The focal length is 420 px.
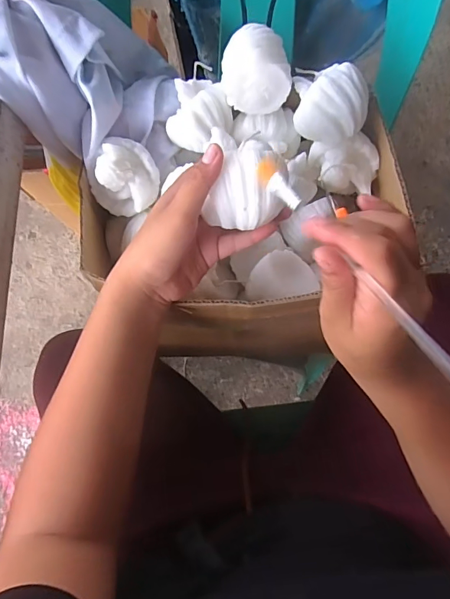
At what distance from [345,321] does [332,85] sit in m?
0.232

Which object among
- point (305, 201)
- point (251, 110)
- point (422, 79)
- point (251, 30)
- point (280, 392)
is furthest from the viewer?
point (422, 79)

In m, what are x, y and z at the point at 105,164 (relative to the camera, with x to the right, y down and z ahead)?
(-0.110, -0.124, 0.387)

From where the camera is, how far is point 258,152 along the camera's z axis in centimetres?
29.5

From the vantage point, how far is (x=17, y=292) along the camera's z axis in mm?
1079

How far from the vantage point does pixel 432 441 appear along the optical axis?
29.6cm

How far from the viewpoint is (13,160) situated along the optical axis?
1.235 feet

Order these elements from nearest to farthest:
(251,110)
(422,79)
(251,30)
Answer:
(251,30)
(251,110)
(422,79)

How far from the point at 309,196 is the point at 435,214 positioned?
0.784 m

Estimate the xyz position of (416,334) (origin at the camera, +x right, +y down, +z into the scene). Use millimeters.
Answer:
(97, 18, 213)

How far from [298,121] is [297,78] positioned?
0.038 meters

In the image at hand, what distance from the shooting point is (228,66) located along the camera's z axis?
0.387m

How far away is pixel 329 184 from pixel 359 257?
0.206 metres

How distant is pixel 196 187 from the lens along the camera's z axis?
0.954ft

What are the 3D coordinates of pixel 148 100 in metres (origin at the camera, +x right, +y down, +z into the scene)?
(-0.077, -0.201, 0.425)

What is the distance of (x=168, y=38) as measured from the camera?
0.867m

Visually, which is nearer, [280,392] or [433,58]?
[280,392]

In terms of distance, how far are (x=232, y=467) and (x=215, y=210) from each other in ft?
0.913

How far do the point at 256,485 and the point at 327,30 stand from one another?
0.564m

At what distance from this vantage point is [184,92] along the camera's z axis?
39.7 centimetres

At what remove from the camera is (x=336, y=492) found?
0.424 metres

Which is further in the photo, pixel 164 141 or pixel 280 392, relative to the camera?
pixel 280 392

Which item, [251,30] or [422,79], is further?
[422,79]
